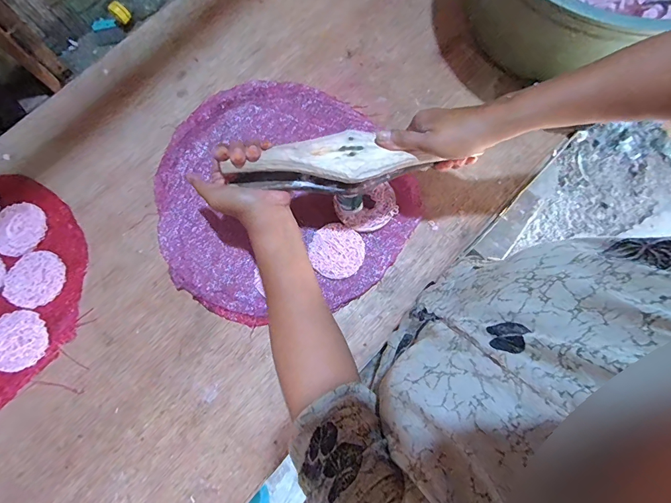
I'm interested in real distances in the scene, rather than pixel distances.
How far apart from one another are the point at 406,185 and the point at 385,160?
5.15 inches

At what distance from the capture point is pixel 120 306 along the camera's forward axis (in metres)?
0.509

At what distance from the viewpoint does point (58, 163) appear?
22.32 inches

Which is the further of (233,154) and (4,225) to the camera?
(4,225)

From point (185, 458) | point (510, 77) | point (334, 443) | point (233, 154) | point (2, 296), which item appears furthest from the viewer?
point (510, 77)

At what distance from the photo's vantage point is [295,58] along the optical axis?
604mm

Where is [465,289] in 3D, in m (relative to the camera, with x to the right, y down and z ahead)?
(0.131, 0.038, 0.371)

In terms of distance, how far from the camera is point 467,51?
596 millimetres

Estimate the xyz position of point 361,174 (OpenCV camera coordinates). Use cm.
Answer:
(2.9, -8.4, 40.6)

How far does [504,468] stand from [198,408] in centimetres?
38.4

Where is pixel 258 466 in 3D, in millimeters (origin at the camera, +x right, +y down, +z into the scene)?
(-94, 263, 452)

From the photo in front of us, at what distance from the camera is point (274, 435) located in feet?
1.507

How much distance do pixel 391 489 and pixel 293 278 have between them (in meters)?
0.224

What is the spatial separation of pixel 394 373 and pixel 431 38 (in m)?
0.547

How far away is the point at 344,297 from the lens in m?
0.502

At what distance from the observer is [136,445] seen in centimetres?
46.1

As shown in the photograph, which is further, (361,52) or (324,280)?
(361,52)

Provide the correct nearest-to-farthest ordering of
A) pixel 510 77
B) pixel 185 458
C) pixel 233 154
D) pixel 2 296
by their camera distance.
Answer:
pixel 233 154 → pixel 185 458 → pixel 2 296 → pixel 510 77

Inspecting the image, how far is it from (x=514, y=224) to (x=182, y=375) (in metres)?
1.259

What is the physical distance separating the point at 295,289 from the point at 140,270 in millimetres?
263

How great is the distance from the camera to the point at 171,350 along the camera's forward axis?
49.4cm

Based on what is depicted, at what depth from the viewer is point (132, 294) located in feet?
1.691

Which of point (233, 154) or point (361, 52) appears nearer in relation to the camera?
point (233, 154)
